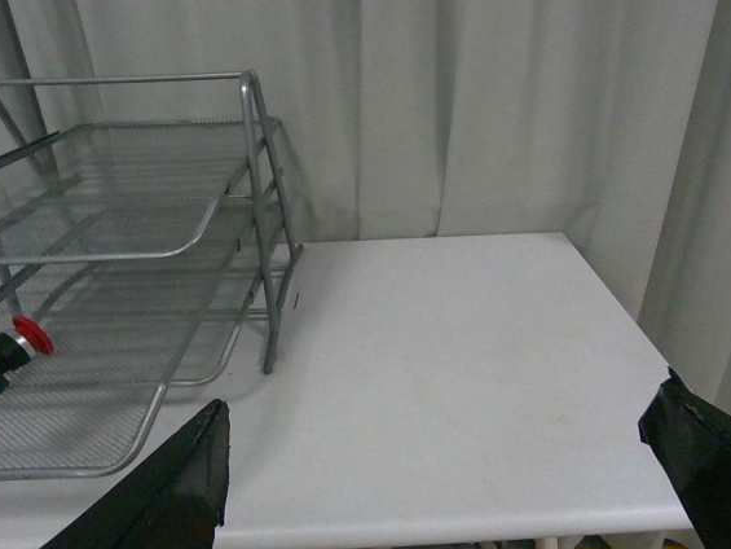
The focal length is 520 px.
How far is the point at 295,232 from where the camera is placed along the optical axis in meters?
0.77

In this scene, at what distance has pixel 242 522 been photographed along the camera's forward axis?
14.65 inches

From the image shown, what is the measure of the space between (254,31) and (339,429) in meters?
0.47

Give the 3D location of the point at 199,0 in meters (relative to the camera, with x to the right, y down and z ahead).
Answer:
(-0.190, -0.315, 0.600)

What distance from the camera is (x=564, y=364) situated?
51.0 cm

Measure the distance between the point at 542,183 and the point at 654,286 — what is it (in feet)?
0.87

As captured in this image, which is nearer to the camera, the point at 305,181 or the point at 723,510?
the point at 723,510

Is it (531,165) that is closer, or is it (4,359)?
(4,359)

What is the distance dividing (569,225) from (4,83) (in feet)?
2.46

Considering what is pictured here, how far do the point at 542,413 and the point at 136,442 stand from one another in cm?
33.0

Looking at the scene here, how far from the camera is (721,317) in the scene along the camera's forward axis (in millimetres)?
733

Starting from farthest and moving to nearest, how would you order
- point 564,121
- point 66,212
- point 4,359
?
point 564,121, point 66,212, point 4,359

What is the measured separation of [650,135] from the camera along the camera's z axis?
63.9cm

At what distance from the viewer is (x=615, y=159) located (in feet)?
2.24

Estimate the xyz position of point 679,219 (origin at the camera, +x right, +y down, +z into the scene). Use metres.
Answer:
(0.456, -0.080, 0.733)

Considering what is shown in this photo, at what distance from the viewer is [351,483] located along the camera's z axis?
1.306 feet

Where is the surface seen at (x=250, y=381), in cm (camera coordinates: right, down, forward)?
(-11.3, 10.5, 50.6)

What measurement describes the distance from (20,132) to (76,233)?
0.761 ft

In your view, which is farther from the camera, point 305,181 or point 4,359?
point 305,181

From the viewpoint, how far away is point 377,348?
1.787 ft

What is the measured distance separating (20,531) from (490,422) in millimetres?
374

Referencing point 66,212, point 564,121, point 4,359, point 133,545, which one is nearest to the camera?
point 133,545

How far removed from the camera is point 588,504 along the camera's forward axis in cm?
36.8
